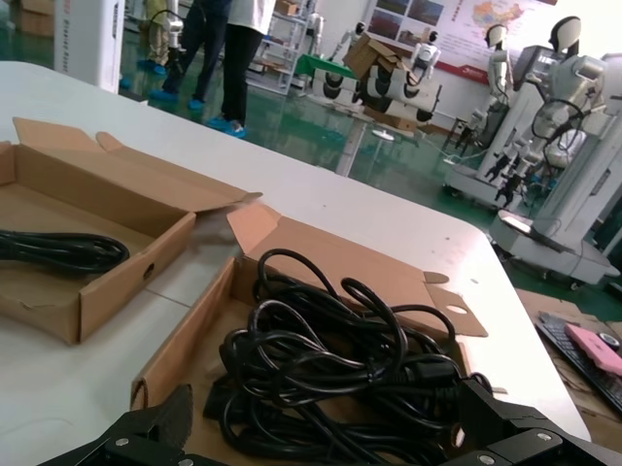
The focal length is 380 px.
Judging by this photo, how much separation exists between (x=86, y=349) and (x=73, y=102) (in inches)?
25.62

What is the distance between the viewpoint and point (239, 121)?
9.016ft

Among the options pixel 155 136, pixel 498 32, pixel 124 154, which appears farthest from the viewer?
pixel 498 32

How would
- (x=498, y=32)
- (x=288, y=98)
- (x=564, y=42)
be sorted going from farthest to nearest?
(x=288, y=98)
(x=498, y=32)
(x=564, y=42)

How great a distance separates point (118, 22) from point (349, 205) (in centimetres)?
184.4

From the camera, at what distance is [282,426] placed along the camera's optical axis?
0.280 metres

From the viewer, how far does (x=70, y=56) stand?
1864 millimetres

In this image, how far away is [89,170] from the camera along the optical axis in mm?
444

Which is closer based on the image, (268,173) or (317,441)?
(317,441)

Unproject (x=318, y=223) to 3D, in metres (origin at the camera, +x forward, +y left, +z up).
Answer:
(0.606, -0.009, 0.018)

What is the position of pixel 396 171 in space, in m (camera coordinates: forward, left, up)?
(3.043, -0.667, 0.509)

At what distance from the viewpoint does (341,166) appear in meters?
1.894

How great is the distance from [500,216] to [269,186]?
6.297 feet

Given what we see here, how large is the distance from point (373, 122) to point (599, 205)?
4.551 ft

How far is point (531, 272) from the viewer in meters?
2.243

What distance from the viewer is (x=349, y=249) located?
1.720 ft

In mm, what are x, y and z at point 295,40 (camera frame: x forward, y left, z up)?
(3977, 174, 2048)

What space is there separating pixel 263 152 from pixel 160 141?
8.22 inches

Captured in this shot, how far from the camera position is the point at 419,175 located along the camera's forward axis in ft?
10.285

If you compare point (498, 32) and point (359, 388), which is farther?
point (498, 32)

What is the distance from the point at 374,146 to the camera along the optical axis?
3609 mm

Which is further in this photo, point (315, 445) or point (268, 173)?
point (268, 173)

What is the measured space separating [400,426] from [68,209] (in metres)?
0.428
